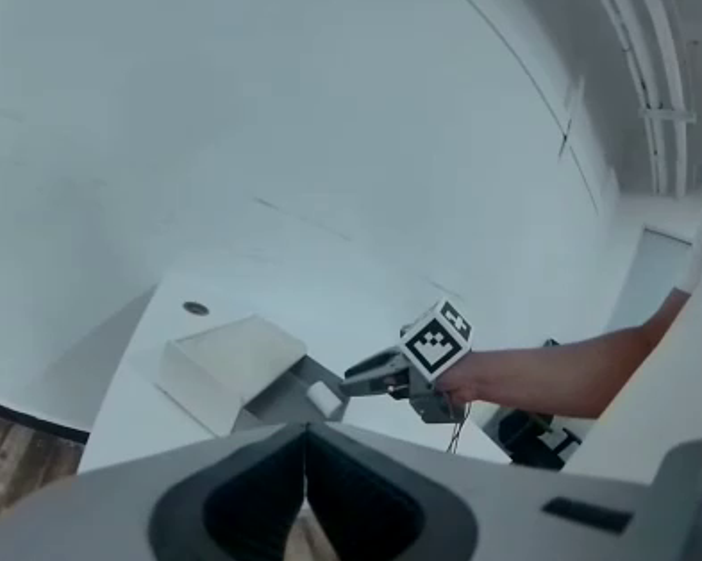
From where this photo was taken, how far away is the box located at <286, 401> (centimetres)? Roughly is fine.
It's about 43 centimetres away.
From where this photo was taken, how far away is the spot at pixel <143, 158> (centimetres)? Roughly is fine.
It's about 50 centimetres away.
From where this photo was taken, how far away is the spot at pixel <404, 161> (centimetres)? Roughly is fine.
It's about 84 centimetres away.
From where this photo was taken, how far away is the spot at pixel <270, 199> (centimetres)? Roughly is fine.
It's about 69 centimetres away.
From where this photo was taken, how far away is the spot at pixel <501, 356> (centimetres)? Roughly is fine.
It's about 33 centimetres away.
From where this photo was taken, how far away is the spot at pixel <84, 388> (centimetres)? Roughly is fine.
It's about 56 centimetres away.
